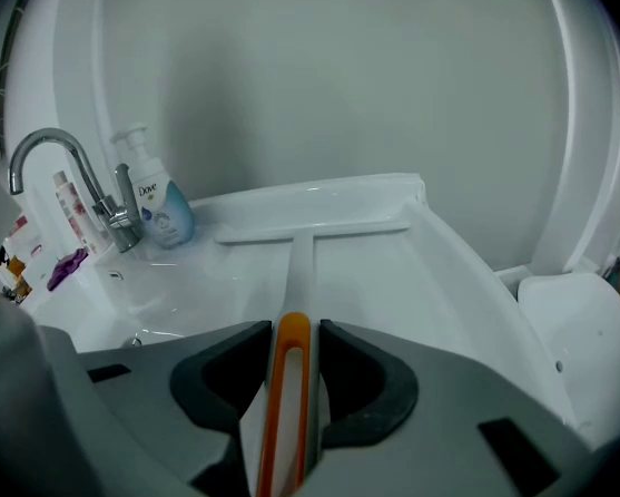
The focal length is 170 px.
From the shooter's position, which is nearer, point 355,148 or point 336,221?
point 336,221

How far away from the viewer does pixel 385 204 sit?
210mm

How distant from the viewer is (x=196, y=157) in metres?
0.30

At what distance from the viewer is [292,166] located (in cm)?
31.3

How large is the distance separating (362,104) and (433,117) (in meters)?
0.15

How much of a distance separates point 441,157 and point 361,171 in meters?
0.18

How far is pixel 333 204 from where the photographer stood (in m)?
0.21

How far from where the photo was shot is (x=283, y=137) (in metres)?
0.28

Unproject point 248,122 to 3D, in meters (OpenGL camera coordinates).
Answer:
(-0.114, 0.243, -0.260)

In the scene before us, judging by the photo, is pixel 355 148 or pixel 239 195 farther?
pixel 355 148

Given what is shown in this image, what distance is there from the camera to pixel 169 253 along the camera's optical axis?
19.7 centimetres

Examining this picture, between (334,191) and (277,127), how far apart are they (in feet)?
0.62

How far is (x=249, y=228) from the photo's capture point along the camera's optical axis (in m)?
0.23

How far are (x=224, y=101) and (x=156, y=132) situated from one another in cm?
20.3

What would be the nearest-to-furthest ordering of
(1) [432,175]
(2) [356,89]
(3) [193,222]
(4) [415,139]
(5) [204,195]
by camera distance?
(3) [193,222], (2) [356,89], (4) [415,139], (1) [432,175], (5) [204,195]

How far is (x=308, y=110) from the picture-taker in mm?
248

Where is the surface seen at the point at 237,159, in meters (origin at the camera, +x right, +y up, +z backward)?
(-0.150, 0.186, -0.306)

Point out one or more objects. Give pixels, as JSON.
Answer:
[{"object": "squeegee", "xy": [297, 271]}]
